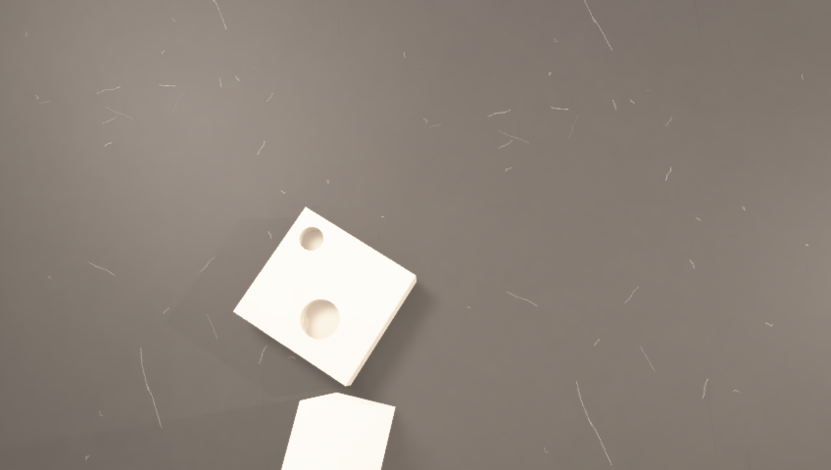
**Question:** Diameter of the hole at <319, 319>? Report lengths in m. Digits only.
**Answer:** 0.03

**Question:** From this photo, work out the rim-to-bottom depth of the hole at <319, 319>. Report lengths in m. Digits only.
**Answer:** 0.01

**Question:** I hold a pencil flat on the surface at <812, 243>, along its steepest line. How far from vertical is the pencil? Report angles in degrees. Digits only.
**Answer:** 90

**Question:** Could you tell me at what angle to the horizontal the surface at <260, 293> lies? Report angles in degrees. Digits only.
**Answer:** 0

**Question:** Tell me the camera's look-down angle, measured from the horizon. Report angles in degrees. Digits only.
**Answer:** 77

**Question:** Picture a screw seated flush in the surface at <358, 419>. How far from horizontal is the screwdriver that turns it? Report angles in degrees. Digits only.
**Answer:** 19

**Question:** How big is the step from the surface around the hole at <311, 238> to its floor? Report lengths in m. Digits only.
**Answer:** 0.01

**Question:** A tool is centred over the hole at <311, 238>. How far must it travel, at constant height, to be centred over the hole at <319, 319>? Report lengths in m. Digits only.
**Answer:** 0.06

